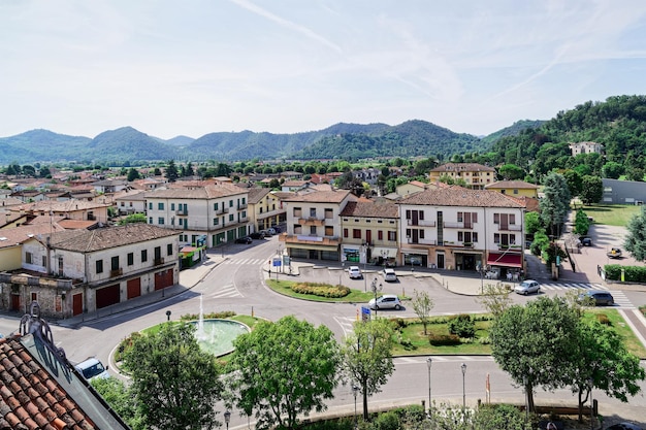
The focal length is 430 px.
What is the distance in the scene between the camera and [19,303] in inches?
1604

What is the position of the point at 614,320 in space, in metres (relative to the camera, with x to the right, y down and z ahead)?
(25.60, 9.24, 37.38)

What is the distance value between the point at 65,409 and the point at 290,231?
57294 mm

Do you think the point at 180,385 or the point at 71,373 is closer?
the point at 71,373

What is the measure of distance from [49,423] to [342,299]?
3831cm

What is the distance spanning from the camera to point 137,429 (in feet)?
50.4

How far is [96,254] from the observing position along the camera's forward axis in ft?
135

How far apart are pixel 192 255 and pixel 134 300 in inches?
641

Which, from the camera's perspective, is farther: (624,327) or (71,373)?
(624,327)

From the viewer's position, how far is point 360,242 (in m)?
59.9

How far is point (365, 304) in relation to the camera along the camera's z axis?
138 feet

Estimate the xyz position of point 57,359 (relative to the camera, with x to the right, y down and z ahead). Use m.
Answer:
(-4.98, 2.71, 7.98)

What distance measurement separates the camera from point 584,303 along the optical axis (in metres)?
27.7

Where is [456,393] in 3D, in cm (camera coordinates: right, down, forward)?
(792, 1058, 2523)

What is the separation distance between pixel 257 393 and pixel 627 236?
5698cm

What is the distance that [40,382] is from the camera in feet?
24.5

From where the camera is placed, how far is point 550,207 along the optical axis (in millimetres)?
77812

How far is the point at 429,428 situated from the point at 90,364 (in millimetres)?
22010

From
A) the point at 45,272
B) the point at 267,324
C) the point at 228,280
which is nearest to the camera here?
the point at 267,324

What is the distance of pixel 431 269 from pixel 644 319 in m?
23.2

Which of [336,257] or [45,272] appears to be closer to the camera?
[45,272]

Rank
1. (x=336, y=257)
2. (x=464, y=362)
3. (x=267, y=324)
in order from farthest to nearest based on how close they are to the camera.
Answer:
(x=336, y=257), (x=464, y=362), (x=267, y=324)

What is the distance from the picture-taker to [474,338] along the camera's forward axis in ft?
109
